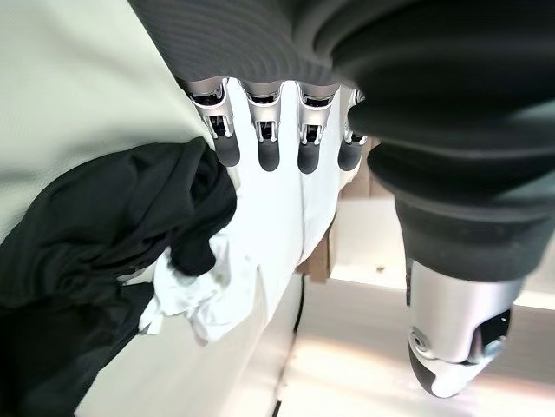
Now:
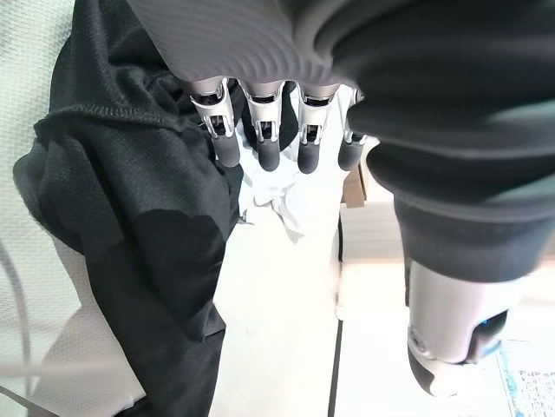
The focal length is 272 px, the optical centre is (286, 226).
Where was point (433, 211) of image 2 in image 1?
on the gripper
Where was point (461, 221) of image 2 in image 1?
on the gripper
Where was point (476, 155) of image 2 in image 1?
on the gripper
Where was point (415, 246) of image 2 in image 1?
on the gripper
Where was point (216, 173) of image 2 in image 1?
[108, 309]
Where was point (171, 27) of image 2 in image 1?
on the gripper
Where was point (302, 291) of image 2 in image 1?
[206, 393]
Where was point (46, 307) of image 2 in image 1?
out of view
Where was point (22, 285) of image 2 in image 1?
out of view
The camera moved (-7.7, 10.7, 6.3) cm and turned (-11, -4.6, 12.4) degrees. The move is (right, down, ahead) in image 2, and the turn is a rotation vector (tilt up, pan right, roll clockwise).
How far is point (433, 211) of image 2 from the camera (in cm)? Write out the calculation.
Same point in image 1: it moves with the camera, so can't triangulate
Depth ≈ 6.0 cm
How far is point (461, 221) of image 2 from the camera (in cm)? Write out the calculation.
Same point in image 1: it moves with the camera, so can't triangulate
Depth ≈ 5.9 cm
